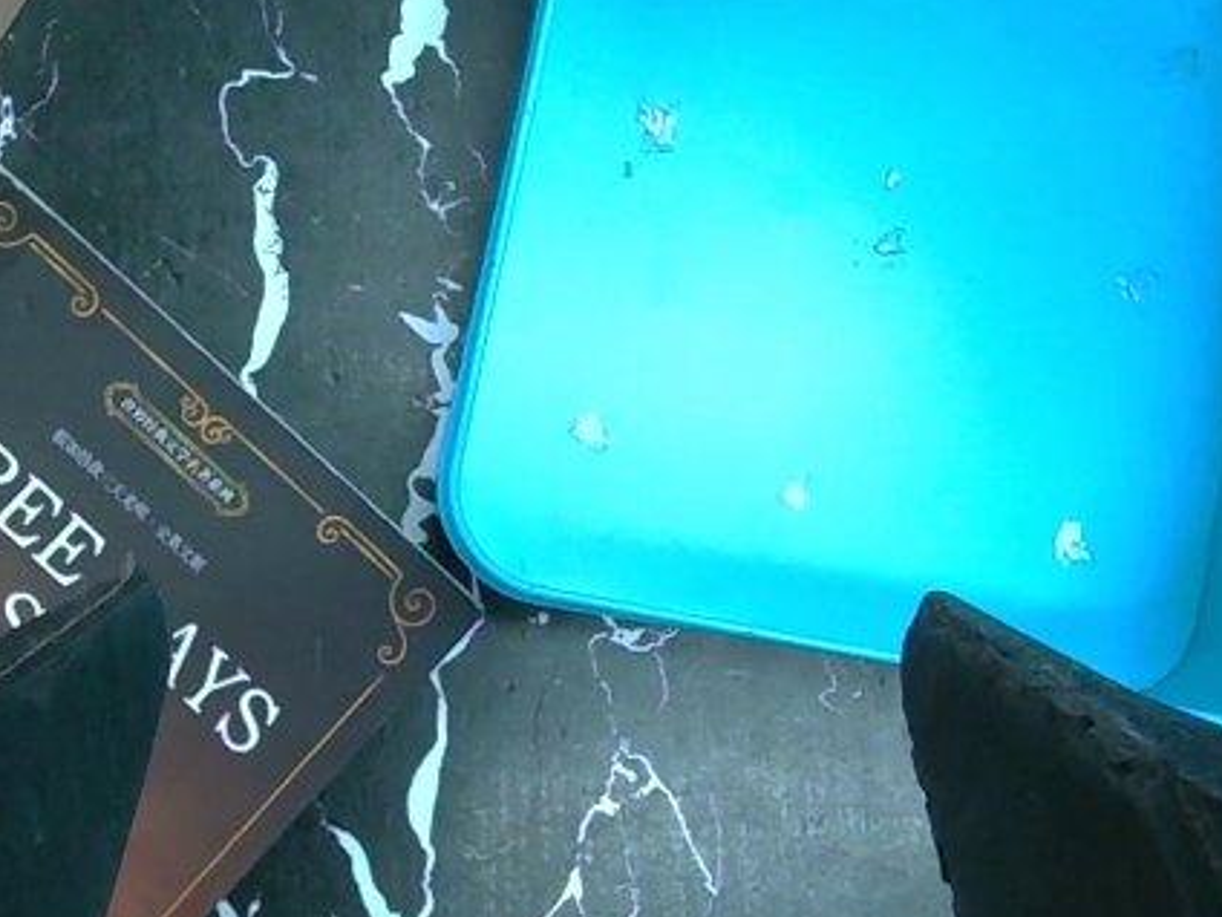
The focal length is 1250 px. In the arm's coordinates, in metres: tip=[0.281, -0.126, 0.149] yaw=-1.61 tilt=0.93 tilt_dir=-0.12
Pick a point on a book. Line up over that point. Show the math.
Book: pixel (10, 500)
Spot straight below the gripper: (482, 570)
Offset right in the picture ~ -0.099 m
Offset up in the picture ~ 0.013 m
Picture right, in the arm's axes = (cos(yaw), sin(yaw)) = (cos(-1.61), sin(-1.61)) = (-0.039, -0.999)
Picture up, in the arm's axes = (-sin(yaw), cos(yaw)) = (0.999, -0.039)
Move = offset right * picture right + offset up * picture up = -0.099 * (-0.039, -0.999) + 0.013 * (0.999, -0.039) = (0.017, 0.098) m
New position = tip + move = (0.281, -0.126) + (0.017, 0.098) = (0.298, -0.028) m
Length of the move = sqrt(0.017**2 + 0.098**2) = 0.099 m
Lined up already (within 0.02 m)? 0.099 >= 0.02, so no
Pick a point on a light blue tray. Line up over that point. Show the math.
Light blue tray: pixel (903, 183)
Spot straight below the gripper: (482, 570)
Offset right in the picture ~ 0.101 m
Offset up in the picture ~ 0.088 m
Picture right, in the arm's axes = (cos(yaw), sin(yaw)) = (cos(-1.61), sin(-1.61)) = (-0.039, -0.999)
Picture up, in the arm's axes = (-sin(yaw), cos(yaw)) = (0.999, -0.039)
Move = offset right * picture right + offset up * picture up = 0.101 * (-0.039, -0.999) + 0.088 * (0.999, -0.039) = (0.084, -0.104) m
New position = tip + move = (0.281, -0.126) + (0.084, -0.104) = (0.365, -0.230) m
Length of the move = sqrt(0.084**2 + (-0.104)**2) = 0.134 m
Lined up already (within 0.02 m)? 0.134 >= 0.02, so no
